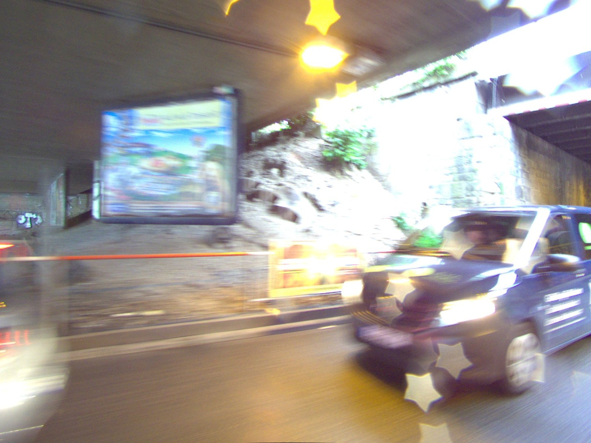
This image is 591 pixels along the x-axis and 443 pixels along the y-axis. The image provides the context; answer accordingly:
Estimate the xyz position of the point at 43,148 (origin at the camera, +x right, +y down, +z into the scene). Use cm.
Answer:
(-1099, -305, 1573)

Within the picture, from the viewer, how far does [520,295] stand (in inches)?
134

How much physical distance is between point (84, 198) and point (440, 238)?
41848 mm

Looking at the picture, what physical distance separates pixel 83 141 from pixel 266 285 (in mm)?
11592

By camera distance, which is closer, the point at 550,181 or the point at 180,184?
the point at 180,184

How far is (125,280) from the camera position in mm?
6339

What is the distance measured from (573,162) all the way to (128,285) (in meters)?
17.6

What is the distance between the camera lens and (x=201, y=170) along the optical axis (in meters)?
8.19

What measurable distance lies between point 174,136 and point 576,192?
16.4 meters

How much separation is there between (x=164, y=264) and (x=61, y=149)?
479 inches

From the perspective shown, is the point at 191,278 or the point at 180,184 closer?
the point at 191,278

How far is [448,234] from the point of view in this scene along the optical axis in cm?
565

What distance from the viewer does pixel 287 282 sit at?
5.92 meters

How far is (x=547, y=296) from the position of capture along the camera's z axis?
3730mm

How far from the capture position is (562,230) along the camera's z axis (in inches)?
171

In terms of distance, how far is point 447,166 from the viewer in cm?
1087

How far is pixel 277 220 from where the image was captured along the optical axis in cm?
940

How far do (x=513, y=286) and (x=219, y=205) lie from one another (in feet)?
19.7

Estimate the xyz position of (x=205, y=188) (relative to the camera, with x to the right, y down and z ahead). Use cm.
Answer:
(-203, -72, 818)

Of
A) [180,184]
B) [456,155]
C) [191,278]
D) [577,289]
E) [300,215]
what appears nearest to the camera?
[577,289]

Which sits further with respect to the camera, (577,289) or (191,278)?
(191,278)

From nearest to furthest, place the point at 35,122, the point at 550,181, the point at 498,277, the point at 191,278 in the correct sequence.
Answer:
the point at 498,277
the point at 191,278
the point at 35,122
the point at 550,181

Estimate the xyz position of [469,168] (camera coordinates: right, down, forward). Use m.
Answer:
(4.93, -1.44, 10.38)
